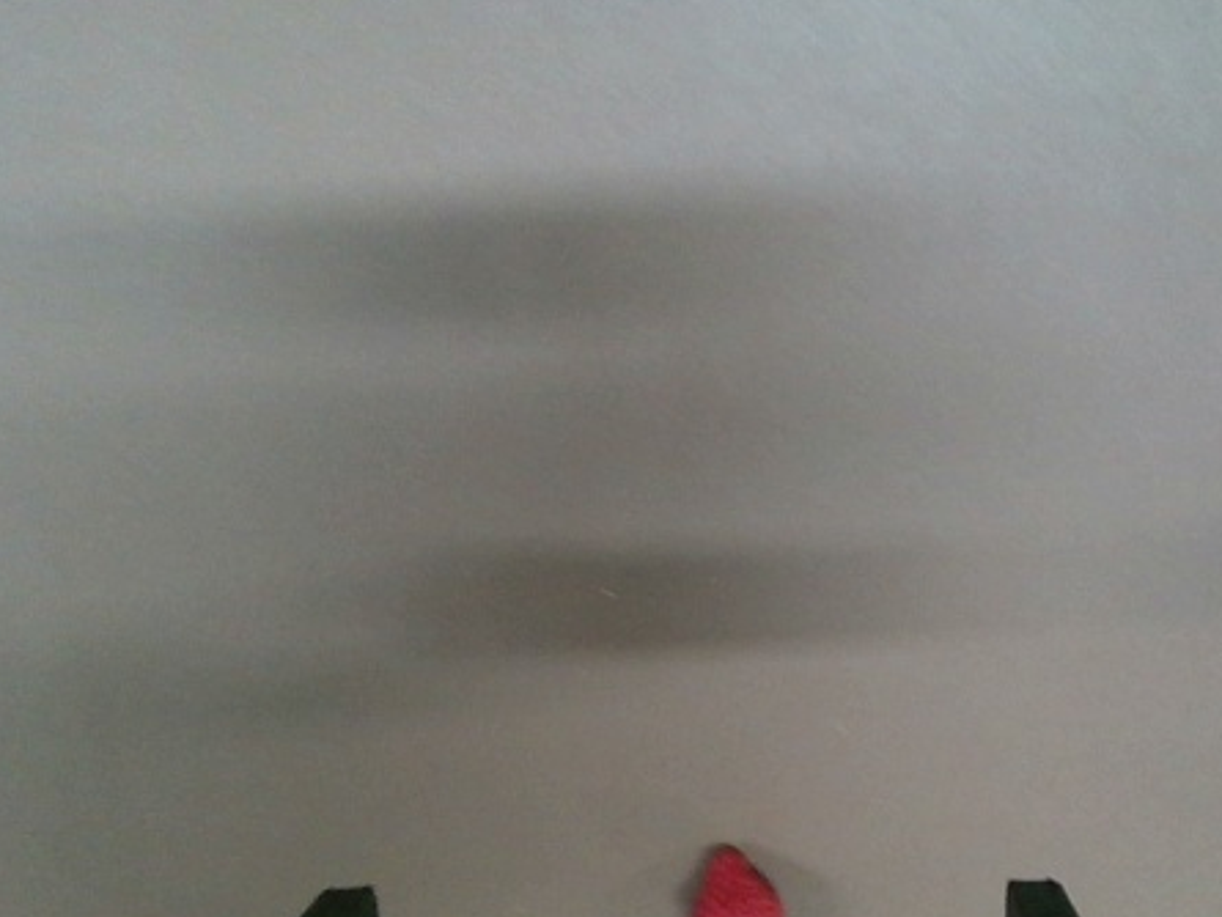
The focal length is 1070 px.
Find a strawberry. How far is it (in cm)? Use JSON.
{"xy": [731, 910], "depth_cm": 33.6}
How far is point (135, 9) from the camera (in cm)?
25.6
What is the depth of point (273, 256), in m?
0.277
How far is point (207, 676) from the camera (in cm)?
32.1
